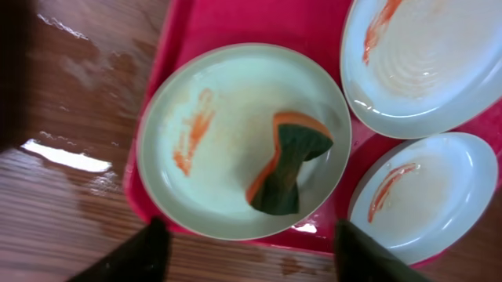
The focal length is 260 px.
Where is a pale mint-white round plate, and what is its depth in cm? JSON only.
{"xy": [206, 150], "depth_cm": 23.2}
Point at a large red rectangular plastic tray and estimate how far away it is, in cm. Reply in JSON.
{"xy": [299, 24], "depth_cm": 20.4}
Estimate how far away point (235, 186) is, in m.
0.25
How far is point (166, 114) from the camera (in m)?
0.21
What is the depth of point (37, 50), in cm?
18.0
